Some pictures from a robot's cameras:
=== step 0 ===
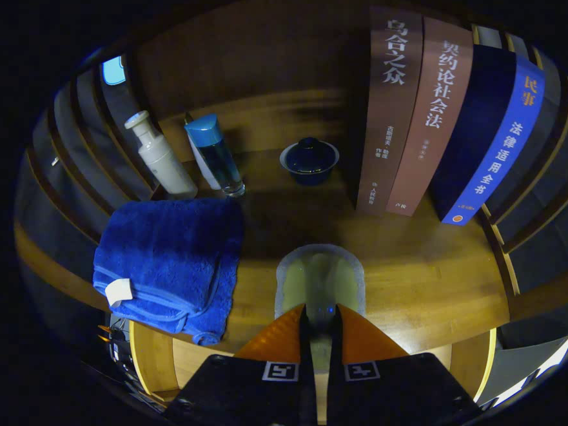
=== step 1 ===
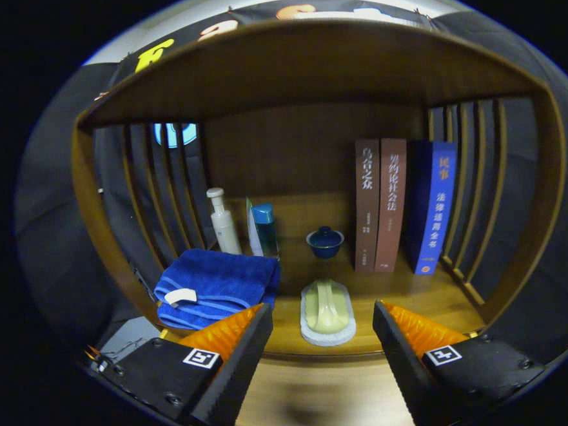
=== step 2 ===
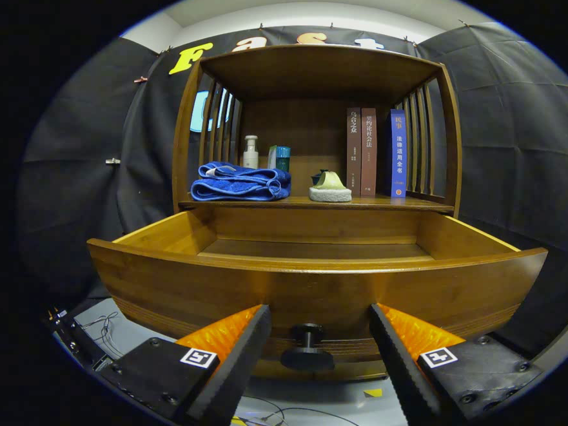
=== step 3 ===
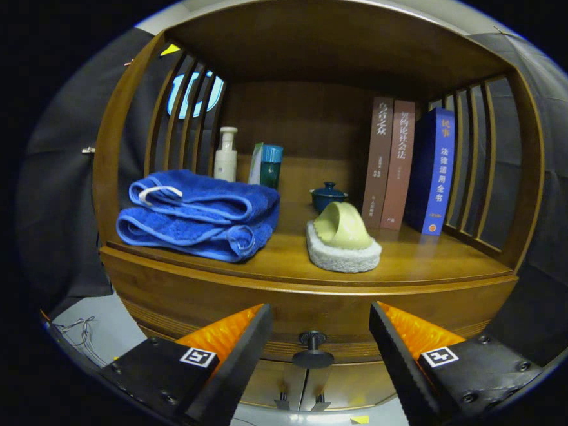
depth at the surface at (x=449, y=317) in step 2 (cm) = 11.7
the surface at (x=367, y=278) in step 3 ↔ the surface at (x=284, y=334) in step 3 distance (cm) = 9.6
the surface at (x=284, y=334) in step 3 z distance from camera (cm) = 15.9
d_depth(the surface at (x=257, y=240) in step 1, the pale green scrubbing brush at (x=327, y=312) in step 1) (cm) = 21.0
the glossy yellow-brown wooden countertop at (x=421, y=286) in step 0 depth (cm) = 17.2
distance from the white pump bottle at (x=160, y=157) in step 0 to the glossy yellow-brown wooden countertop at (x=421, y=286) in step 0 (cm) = 36.1
